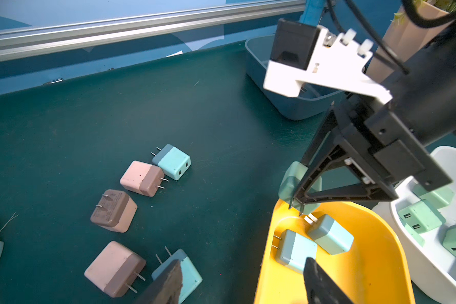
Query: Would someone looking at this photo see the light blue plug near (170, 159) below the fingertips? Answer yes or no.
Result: No.
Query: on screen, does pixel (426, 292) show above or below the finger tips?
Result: Pixel (426, 292) appears below the finger tips in the image.
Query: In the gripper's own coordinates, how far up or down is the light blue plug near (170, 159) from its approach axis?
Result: It's 31mm down in the gripper's frame.
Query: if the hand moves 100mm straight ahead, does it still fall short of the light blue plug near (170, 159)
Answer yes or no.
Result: Yes.
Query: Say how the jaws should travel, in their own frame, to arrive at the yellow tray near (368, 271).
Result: It's 167mm right, 140mm down and 80mm forward.
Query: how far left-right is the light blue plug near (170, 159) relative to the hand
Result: 112mm left, approximately.
